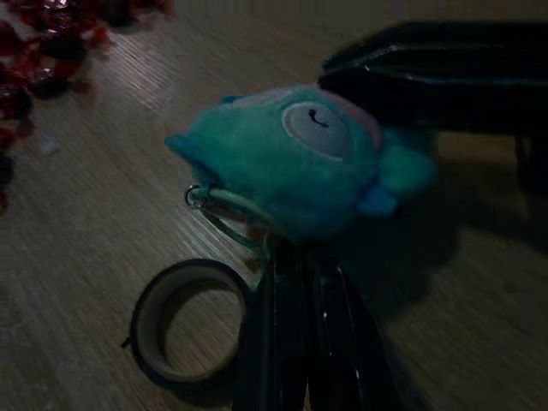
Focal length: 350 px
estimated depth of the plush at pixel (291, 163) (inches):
3.8
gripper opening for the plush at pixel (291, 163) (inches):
2.7
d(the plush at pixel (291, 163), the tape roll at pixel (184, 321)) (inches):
3.0
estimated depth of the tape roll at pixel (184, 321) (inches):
5.2
